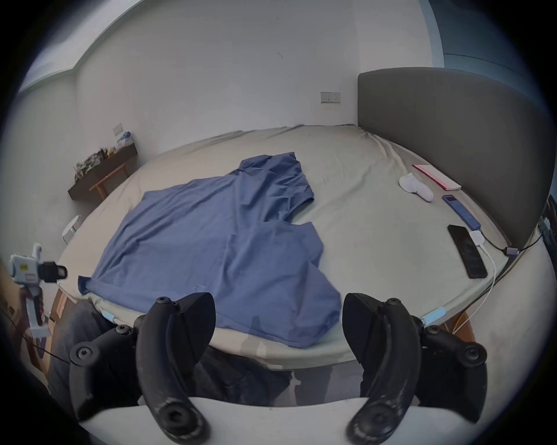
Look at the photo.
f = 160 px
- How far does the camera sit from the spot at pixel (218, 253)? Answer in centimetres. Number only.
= 30.3
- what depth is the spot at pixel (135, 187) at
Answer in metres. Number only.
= 0.703
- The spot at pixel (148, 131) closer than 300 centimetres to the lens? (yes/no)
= yes
